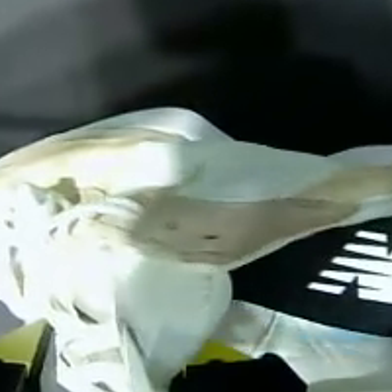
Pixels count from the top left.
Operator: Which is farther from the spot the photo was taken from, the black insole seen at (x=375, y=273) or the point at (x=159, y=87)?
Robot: The more distant is the point at (x=159, y=87).
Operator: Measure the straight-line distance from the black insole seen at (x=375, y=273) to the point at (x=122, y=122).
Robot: About 13.8 cm.
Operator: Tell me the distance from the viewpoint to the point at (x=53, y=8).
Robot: I'd estimate 21.2 cm.
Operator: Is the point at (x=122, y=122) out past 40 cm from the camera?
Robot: No.
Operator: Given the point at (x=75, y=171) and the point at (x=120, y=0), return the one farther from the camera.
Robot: The point at (x=120, y=0), it's more distant.
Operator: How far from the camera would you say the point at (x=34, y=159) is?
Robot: It's about 17.8 cm away.
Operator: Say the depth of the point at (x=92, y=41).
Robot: It's 21.0 cm away.
